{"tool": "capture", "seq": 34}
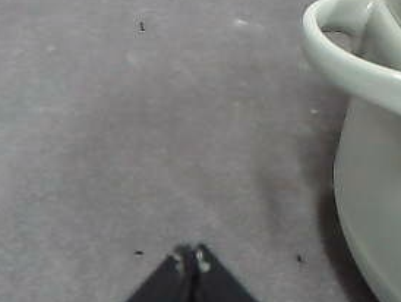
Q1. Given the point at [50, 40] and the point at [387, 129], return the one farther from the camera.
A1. The point at [50, 40] lies farther out.

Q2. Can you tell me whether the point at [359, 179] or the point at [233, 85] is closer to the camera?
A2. Closer: the point at [359, 179]

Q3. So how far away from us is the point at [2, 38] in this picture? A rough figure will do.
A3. Roughly 477 mm from the viewpoint.

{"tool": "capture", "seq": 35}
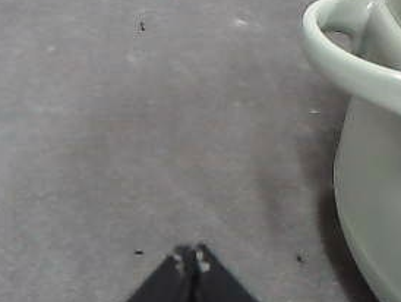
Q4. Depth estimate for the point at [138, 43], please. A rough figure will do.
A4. Close to 483 mm.

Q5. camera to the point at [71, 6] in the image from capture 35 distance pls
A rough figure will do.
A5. Roughly 532 mm from the viewpoint.

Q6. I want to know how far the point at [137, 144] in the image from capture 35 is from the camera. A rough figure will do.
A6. Its depth is about 378 mm.

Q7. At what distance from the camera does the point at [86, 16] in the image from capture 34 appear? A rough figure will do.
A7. The point at [86, 16] in the image from capture 34 sits about 517 mm away.

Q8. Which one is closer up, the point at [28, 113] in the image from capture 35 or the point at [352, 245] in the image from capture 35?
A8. The point at [352, 245] in the image from capture 35, by the look of it.

